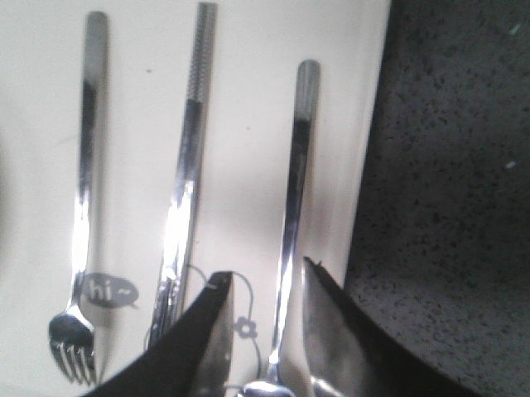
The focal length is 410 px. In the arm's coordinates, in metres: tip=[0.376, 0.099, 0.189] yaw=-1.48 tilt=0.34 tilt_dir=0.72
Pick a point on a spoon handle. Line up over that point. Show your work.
Spoon handle: pixel (308, 76)
Going straight down, the gripper lands at: (303, 245)
Offset right in the picture ≈ 0.004 m
Offset up in the picture ≈ 0.075 m
Picture right, in the arm's axes = (cos(yaw), sin(yaw)) = (cos(-1.48), sin(-1.48)) = (0.091, -0.996)
Picture up, in the arm's axes = (-sin(yaw), cos(yaw)) = (0.996, 0.091)
Move = offset right * picture right + offset up * picture up = 0.004 * (0.091, -0.996) + 0.075 * (0.996, 0.091) = (0.075, 0.003) m
Goal = tip + move = (0.376, 0.099) + (0.075, 0.003) = (0.451, 0.102) m
Distance to move = sqrt(0.075^2 + 0.003^2) = 0.075 m
Lined up before moving (within 0.02 m)? 0.075 >= 0.02, so no
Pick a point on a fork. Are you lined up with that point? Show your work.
Fork: pixel (70, 331)
Going straight down, the gripper lands at: (303, 245)
Offset right in the picture ≈ -0.114 m
Offset up in the picture ≈ -0.042 m
Picture right, in the arm's axes = (cos(yaw), sin(yaw)) = (cos(-1.48), sin(-1.48)) = (0.091, -0.996)
Picture up, in the arm's axes = (-sin(yaw), cos(yaw)) = (0.996, 0.091)
Move = offset right * picture right + offset up * picture up = -0.114 * (0.091, -0.996) + (-0.042) * (0.996, 0.091) = (-0.052, 0.110) m
Goal = tip + move = (0.376, 0.099) + (-0.052, 0.110) = (0.324, 0.209) m
Distance to move = sqrt((-0.052)^2 + 0.110^2) = 0.122 m
Lined up (within 0.02 m)? 0.122 >= 0.02, so no
